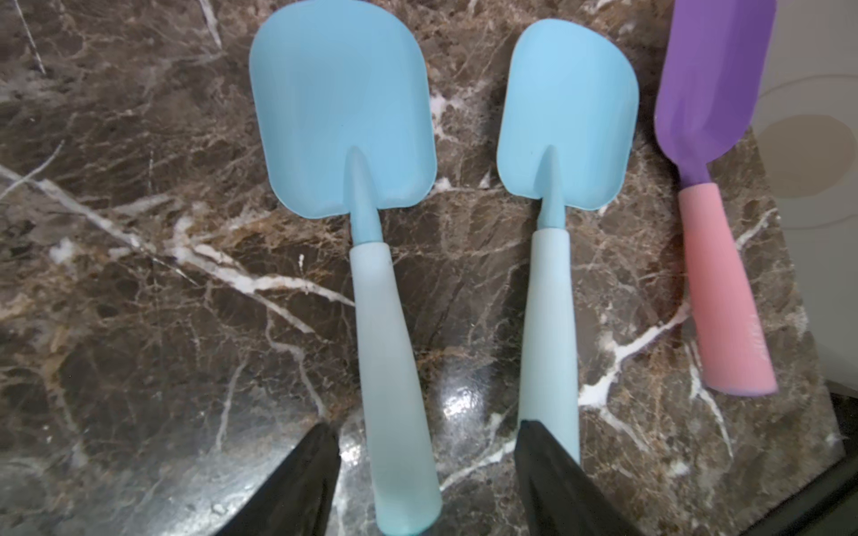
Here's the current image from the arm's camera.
1. Do I correct left or right to get aligned with the pale blue shovels at x=343, y=116? Return JSON.
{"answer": "left"}
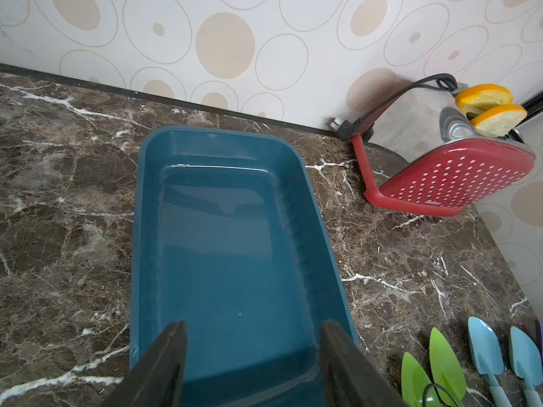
2. Do I correct left or right to get aligned with the storage box at x=229, y=247? Return JSON.
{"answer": "left"}
